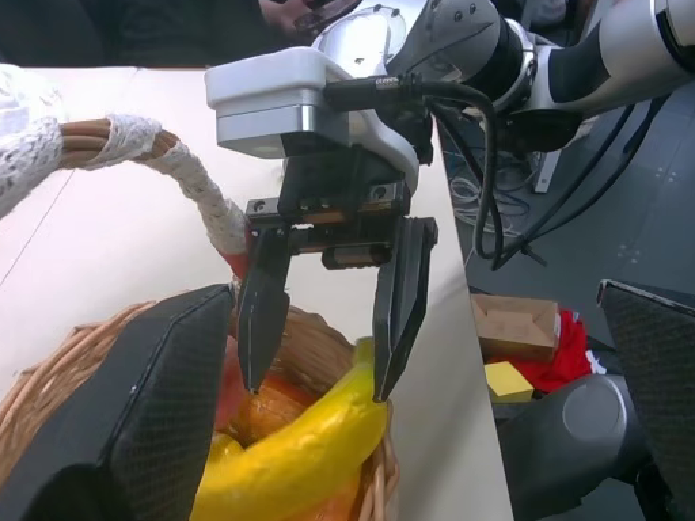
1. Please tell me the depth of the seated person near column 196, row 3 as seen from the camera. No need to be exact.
96 cm
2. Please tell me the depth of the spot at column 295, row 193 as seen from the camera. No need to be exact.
22 cm
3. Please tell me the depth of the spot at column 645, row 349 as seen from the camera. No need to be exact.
9 cm
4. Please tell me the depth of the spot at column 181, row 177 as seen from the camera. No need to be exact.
17 cm
